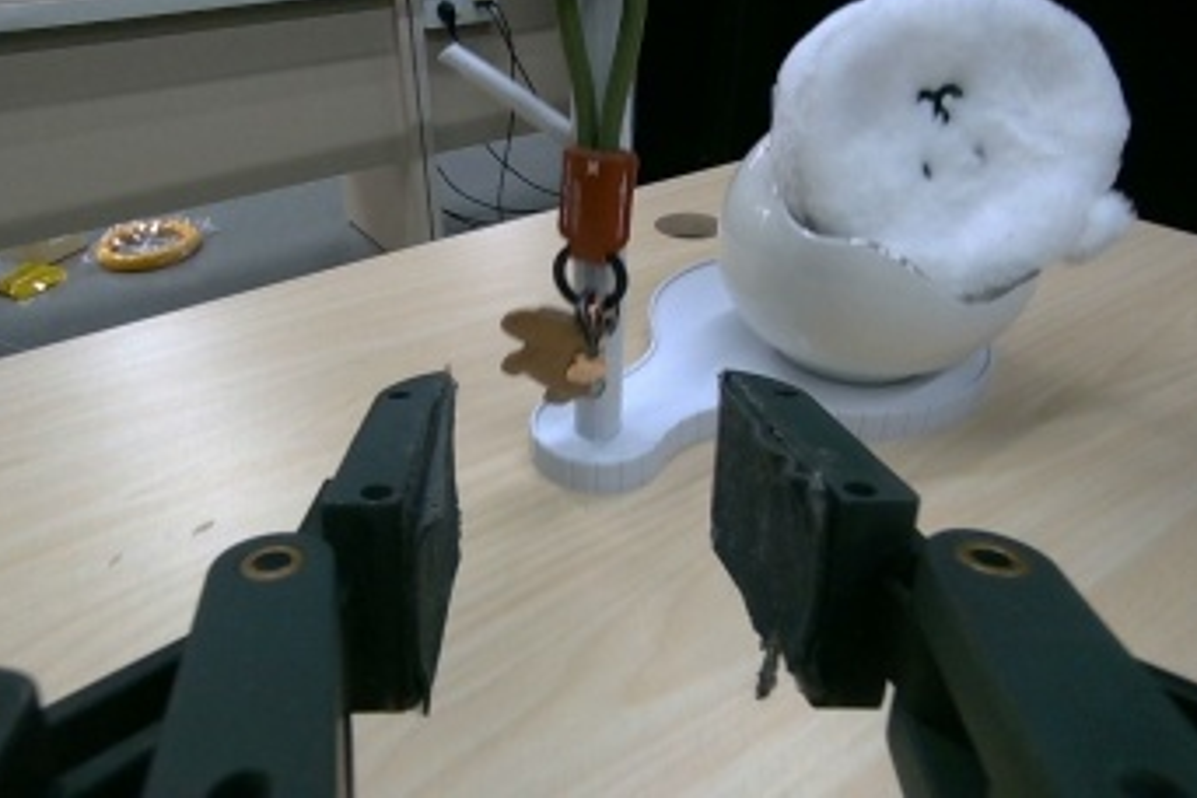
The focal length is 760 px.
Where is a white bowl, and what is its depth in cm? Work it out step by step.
Location: (852, 313)
Edge pixels: (724, 219), (974, 351)
Apparent size = √((974 − 724)² + (351 − 219)²) = 283 px
Actual size ≈ 11.7 cm
Distance = focal length × actual size ÷ apparent size = 760 × 11.7 ÷ 283 = 31.4 cm
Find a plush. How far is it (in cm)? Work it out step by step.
Location: (953, 124)
Edge pixels: (775, 145), (1128, 131)
Apparent size = √((1128 − 775)² + (145 − 131)²) = 353 px
Actual size ≈ 14.6 cm
Distance = focal length × actual size ÷ apparent size = 760 × 14.6 ÷ 353 = 31.4 cm
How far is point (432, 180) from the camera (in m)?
1.673
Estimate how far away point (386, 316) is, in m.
0.437
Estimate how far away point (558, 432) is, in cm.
31.7
